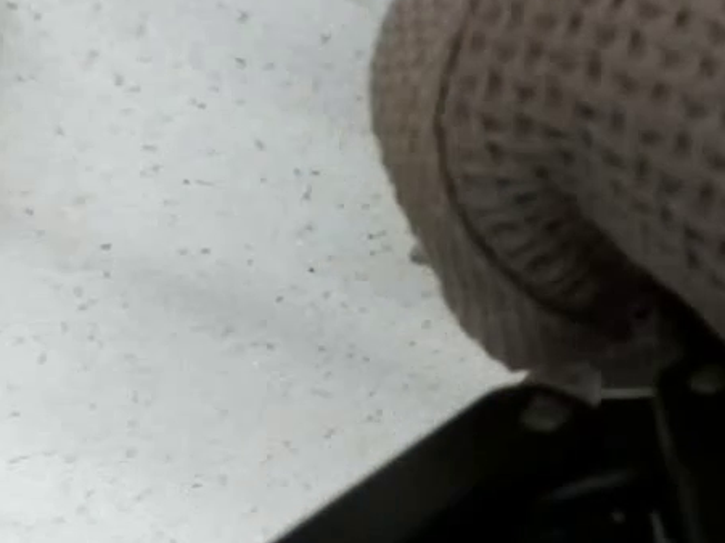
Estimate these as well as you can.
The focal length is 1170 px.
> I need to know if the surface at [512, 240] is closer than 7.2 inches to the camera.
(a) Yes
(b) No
a
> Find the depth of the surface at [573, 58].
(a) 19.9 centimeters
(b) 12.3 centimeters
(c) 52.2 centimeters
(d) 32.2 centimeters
b
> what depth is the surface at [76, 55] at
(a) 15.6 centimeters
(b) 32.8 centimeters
b
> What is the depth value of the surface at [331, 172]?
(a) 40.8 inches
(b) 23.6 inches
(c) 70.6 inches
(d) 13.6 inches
d
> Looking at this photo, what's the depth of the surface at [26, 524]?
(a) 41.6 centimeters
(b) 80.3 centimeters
a
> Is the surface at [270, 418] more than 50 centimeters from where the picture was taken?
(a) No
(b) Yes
a
